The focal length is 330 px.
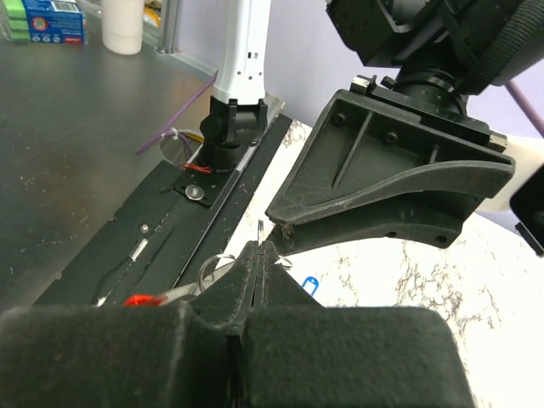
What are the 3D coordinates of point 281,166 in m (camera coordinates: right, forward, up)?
(0.015, 0.663, 0.078)

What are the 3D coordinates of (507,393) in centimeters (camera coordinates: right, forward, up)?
(36.5, 51.8, -29.5)

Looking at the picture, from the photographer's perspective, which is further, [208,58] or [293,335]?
[208,58]

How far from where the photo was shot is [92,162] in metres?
0.510

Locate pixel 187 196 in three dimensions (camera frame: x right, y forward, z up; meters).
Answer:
(-0.138, 0.530, 0.014)

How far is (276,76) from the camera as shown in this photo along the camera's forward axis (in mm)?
763

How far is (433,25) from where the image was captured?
23.0cm

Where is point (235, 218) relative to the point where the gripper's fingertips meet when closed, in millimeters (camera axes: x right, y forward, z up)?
(-57, 398, 0)

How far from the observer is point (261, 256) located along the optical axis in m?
0.125

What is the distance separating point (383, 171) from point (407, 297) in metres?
0.462

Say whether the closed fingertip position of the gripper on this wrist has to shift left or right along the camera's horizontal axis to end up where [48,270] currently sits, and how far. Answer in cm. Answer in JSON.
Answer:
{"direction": "left", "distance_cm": 26.4}

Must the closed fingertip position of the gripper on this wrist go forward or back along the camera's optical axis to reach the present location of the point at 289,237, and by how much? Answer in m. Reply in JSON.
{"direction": "forward", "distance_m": 0.035}

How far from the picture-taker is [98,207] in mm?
468

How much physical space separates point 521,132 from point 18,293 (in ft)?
2.938

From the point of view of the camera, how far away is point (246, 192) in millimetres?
590

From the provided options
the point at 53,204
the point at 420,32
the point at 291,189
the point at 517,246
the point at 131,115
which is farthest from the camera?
the point at 517,246

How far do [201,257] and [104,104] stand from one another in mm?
345

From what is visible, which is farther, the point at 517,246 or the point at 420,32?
the point at 517,246

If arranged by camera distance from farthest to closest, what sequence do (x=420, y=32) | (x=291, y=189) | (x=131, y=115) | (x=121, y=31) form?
1. (x=121, y=31)
2. (x=131, y=115)
3. (x=420, y=32)
4. (x=291, y=189)

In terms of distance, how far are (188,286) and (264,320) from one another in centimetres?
43.6

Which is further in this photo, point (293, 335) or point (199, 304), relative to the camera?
point (199, 304)

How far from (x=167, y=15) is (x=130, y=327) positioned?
2.714ft

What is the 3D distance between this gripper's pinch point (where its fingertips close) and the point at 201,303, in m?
0.068

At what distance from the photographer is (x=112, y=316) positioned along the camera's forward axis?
0.034 m

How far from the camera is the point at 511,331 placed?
0.605 m

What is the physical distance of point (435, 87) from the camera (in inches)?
8.43

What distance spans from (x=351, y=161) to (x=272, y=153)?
512 mm
